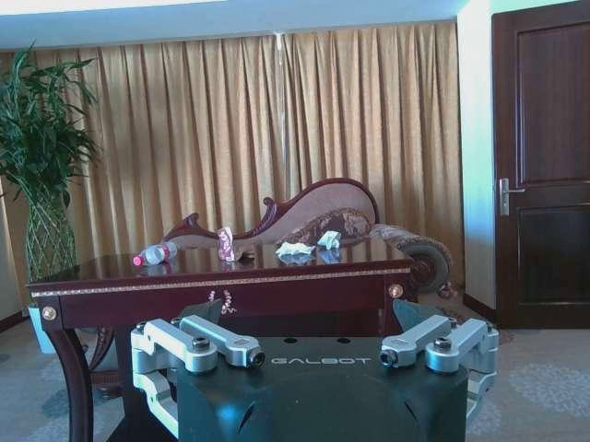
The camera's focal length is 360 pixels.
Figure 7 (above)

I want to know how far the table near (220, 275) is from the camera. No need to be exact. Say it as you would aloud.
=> four feet
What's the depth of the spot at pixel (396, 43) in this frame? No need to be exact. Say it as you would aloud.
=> ten feet
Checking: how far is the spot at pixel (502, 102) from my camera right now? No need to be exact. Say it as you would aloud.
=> seven feet
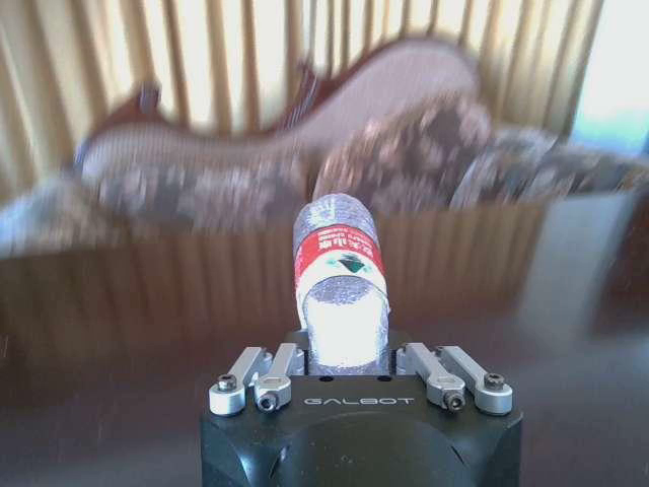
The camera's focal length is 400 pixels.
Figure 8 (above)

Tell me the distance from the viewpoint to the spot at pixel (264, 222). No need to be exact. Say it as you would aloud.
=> four feet
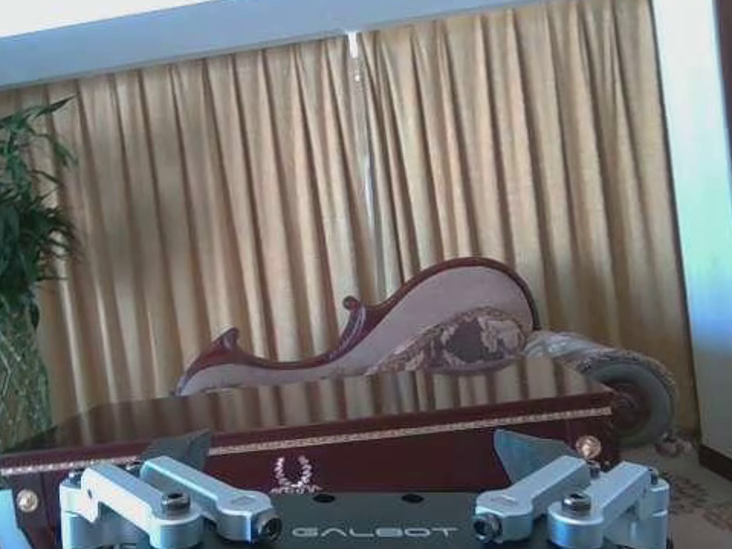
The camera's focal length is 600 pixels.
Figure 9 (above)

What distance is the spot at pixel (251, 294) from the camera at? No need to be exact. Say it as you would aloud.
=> eleven feet
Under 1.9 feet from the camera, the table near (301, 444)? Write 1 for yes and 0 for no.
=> 0
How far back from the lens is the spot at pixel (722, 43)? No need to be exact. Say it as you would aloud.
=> eight feet
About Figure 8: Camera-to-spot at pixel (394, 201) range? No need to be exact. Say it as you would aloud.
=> five feet
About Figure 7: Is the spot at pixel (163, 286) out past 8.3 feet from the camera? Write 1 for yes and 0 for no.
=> 0
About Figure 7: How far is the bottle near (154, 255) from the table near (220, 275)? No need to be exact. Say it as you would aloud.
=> one foot
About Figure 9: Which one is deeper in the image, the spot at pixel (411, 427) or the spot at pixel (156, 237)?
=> the spot at pixel (156, 237)
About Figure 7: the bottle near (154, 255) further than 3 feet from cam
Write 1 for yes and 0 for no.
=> 1
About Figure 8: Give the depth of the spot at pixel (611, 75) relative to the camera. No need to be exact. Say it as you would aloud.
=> six feet
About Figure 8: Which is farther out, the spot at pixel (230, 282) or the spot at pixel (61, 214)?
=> the spot at pixel (61, 214)
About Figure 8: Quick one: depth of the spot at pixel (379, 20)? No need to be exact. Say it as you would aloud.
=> seven feet
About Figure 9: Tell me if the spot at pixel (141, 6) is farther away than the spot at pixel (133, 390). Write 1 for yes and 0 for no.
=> 0
